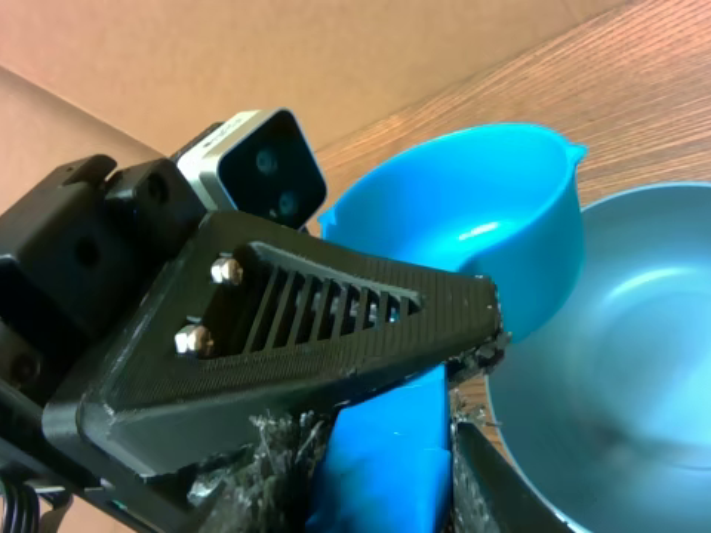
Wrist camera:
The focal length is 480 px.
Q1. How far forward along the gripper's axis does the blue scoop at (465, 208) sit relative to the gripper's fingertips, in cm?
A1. 10.9 centimeters.

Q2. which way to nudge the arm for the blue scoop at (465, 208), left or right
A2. Right.

